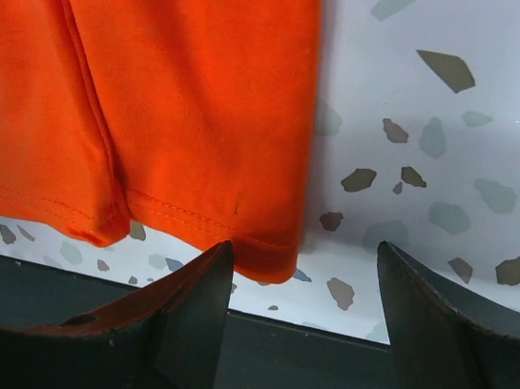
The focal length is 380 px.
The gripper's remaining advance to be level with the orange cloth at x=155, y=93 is 31 millimetres.
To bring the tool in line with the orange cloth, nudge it left.
